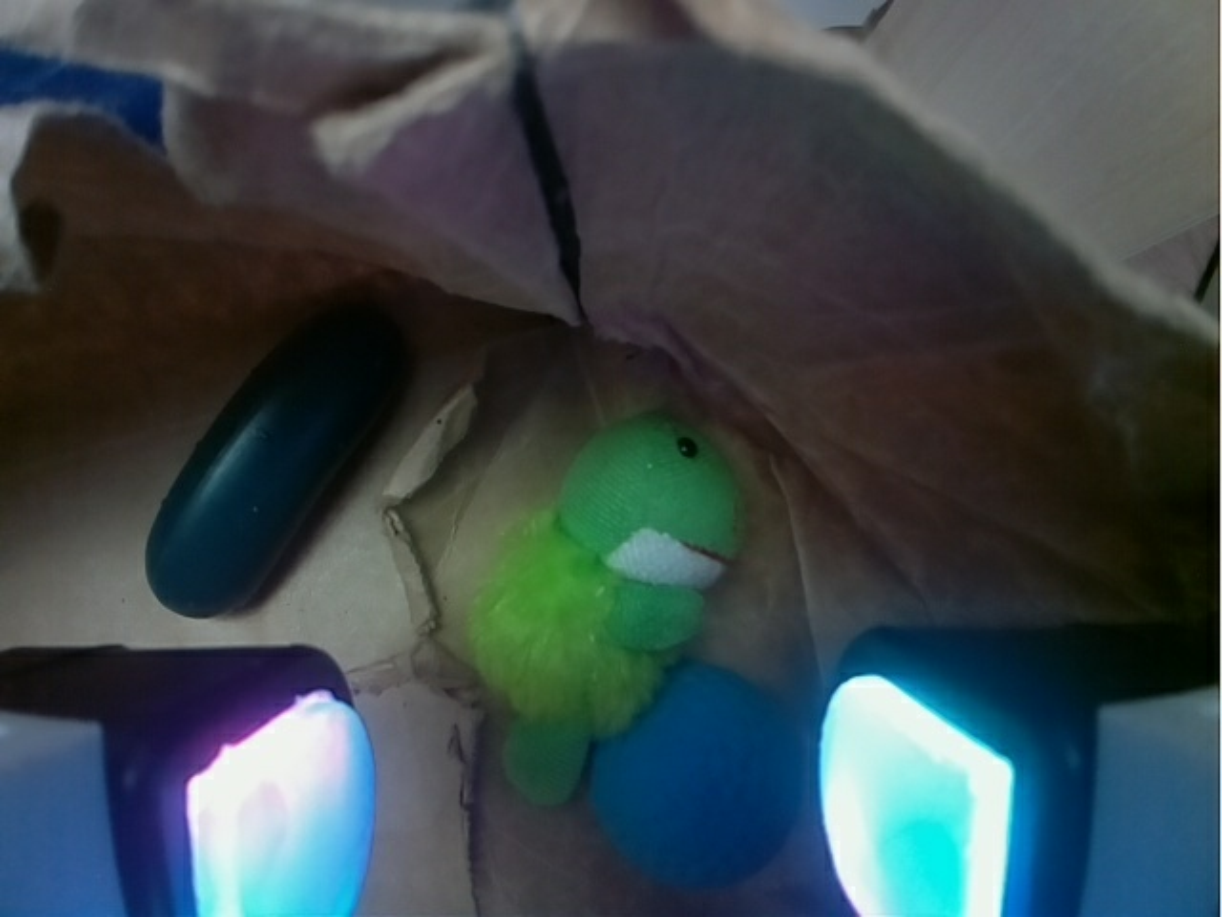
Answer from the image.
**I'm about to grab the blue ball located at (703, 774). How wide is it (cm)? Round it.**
The blue ball located at (703, 774): about 4 cm.

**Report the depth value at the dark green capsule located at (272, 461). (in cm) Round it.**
Close to 12 cm.

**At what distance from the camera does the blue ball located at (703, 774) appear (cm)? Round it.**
The blue ball located at (703, 774) sits about 11 cm away.

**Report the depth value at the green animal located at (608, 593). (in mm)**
Somewhere near 107 mm.

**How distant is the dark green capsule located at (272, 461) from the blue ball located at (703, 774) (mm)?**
It's about 100 mm.

